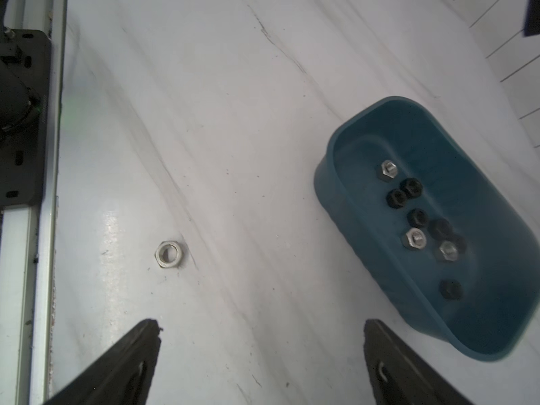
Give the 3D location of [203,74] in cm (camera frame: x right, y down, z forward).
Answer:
(-9.1, -16.0, 30.2)

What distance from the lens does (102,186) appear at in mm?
230

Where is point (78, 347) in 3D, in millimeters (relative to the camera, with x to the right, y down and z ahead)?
(-165, 116, 188)

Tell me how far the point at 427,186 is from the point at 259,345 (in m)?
0.284

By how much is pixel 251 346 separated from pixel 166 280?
0.102 metres

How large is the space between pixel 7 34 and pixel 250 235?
33.9 cm

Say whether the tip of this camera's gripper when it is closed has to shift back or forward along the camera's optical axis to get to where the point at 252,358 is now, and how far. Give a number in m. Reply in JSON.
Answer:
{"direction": "forward", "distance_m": 0.121}

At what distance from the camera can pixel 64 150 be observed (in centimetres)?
23.2

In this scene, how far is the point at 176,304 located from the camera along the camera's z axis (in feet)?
0.703

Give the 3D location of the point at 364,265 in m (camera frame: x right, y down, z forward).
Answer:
(0.109, 0.068, 0.267)

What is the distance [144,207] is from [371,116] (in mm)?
273

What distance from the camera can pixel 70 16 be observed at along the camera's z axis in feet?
0.925

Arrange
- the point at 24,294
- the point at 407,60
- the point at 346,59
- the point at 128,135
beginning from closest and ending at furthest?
the point at 24,294, the point at 128,135, the point at 346,59, the point at 407,60

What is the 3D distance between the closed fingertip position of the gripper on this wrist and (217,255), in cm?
15.1

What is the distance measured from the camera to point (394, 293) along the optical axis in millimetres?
245

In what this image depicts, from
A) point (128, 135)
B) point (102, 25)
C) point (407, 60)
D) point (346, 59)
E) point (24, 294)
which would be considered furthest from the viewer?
point (407, 60)

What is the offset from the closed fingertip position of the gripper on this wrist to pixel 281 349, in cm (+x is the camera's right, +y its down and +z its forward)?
(1.4, 8.4, 12.9)

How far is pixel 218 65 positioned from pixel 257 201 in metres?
0.191

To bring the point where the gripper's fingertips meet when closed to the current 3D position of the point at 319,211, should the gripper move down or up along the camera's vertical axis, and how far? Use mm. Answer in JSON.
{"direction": "up", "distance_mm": 40}

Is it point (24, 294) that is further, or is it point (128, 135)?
point (128, 135)

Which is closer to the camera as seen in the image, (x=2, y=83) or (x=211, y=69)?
(x=2, y=83)

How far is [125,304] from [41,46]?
0.289 m

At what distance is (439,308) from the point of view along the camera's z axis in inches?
10.94

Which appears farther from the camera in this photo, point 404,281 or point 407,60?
point 407,60

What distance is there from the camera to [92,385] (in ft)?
0.195

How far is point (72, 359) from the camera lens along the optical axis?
18.5 cm

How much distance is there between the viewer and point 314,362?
0.746ft
